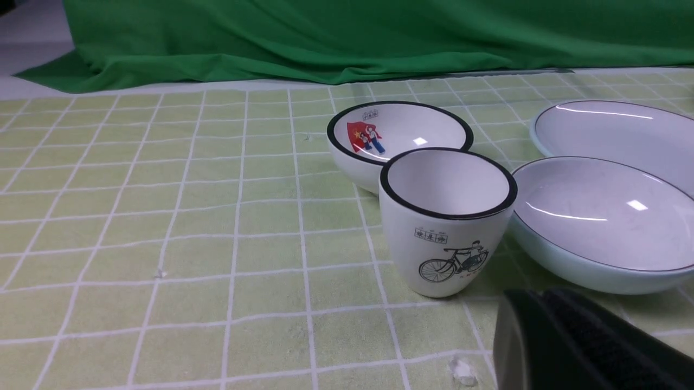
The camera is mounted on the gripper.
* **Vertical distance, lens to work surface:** 23 centimeters
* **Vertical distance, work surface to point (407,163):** 7 centimeters
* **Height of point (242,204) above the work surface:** 0 centimeters
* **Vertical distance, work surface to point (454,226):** 7 centimeters
